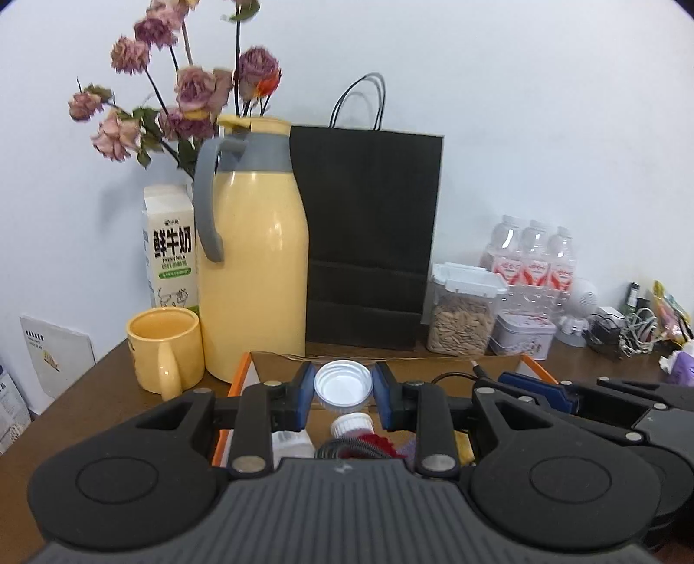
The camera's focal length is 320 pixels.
Could you estimate how far the spot at (356, 219) is from the camera?
Answer: Roughly 45.6cm.
From the camera, how far is the spot at (118, 88)?
Answer: Roughly 48.4cm.
What's the depth to the spot at (357, 27)?
Answer: Roughly 44.5cm.
If I'm looking through this camera, how far away is the spot at (130, 93)?
Answer: Roughly 49.0cm.
How far from the camera would you say the spot at (367, 424) is?
Answer: Roughly 27.7cm.
